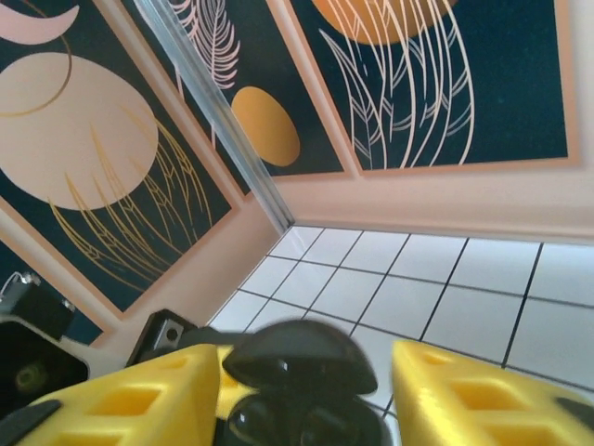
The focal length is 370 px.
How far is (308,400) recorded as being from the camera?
0.102 m

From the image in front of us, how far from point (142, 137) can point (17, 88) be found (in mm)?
194

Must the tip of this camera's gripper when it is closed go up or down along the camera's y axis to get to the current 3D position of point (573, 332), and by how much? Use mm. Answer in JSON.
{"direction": "down", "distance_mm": 81}

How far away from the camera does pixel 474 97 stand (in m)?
0.465

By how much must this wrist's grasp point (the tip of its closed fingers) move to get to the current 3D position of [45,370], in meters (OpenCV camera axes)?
(-0.081, 0.011, 0.022)

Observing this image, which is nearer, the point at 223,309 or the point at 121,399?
the point at 121,399

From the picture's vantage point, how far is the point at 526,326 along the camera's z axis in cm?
42.6

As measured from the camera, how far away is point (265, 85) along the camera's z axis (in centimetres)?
66.7

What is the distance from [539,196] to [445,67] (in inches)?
8.70

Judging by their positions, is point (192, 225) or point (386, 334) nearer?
point (386, 334)

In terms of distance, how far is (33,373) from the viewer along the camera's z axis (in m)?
0.111

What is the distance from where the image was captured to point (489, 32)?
408mm

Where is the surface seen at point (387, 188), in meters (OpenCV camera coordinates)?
(0.164, -0.070, 0.661)

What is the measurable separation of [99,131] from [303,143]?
1.196ft

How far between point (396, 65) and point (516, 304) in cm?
34.8

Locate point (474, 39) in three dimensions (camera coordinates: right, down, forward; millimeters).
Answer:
(207, -217, 421)

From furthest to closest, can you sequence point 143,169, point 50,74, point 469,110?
point 143,169
point 50,74
point 469,110

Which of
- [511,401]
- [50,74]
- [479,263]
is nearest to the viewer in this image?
[511,401]

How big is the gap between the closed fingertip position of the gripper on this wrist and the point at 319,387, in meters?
0.015

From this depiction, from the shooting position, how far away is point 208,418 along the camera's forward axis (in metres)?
0.084

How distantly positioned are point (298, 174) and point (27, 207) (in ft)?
1.595

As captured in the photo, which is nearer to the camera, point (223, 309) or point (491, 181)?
point (491, 181)

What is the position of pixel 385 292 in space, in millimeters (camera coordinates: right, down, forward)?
(138, 101, 569)

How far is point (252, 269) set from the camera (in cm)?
79.2

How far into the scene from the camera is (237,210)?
0.836 meters

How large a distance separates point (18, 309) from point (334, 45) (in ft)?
1.725

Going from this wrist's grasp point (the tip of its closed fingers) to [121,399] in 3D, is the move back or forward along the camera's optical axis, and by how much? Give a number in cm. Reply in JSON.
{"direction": "back", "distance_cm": 2.2}
